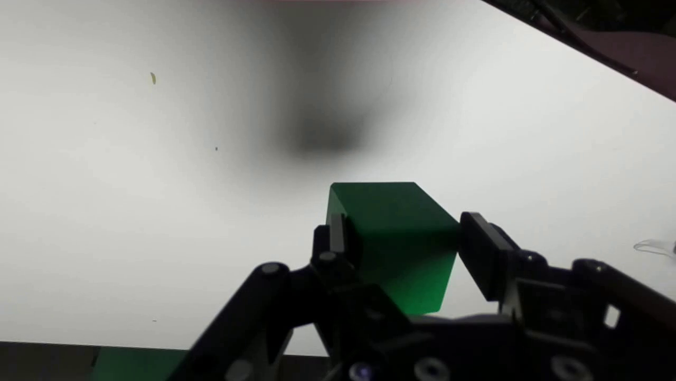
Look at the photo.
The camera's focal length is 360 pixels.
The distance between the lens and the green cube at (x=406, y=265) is 16.2 centimetres.
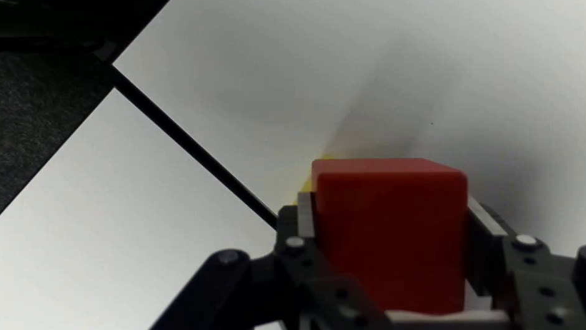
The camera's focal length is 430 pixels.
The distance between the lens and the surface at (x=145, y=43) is 25.5 centimetres.
